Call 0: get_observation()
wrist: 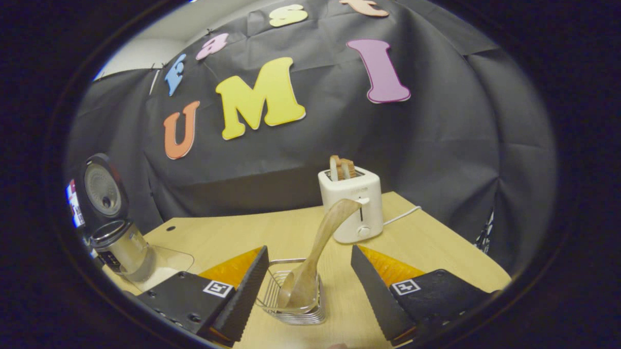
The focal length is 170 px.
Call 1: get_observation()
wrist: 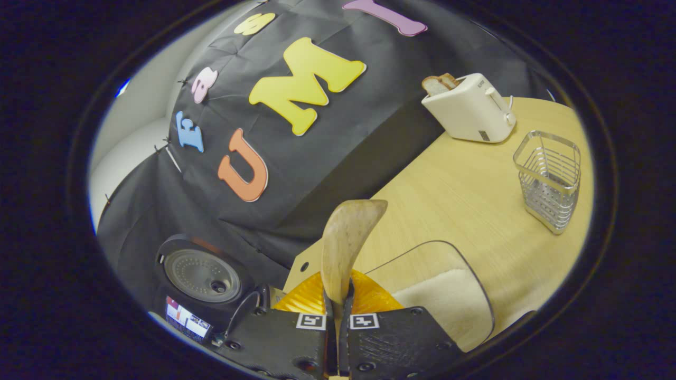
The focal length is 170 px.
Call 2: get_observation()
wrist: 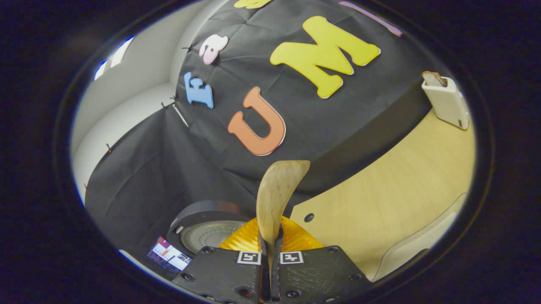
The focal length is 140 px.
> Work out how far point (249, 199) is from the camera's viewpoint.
Roughly 0.967 metres from the viewpoint.
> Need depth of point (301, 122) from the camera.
I'd say 0.548 metres.
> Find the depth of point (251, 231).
Its depth is about 0.101 metres.
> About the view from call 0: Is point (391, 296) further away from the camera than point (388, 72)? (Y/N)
N
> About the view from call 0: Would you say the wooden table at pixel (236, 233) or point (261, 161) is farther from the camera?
Point (261, 161), by depth.
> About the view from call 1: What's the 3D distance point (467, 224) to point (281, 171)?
The distance is about 0.643 metres.
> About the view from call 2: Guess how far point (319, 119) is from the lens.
About 0.505 metres from the camera.
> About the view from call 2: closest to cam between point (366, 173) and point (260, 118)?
Pretty sure it's point (366, 173).
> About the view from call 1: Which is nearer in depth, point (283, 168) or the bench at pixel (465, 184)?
The nearer one is the bench at pixel (465, 184).
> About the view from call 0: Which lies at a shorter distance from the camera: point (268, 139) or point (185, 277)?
Point (185, 277) is nearer the lens.
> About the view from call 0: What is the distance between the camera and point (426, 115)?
It's roughly 0.449 metres from the lens.
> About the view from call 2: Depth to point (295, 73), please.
Roughly 0.421 metres.
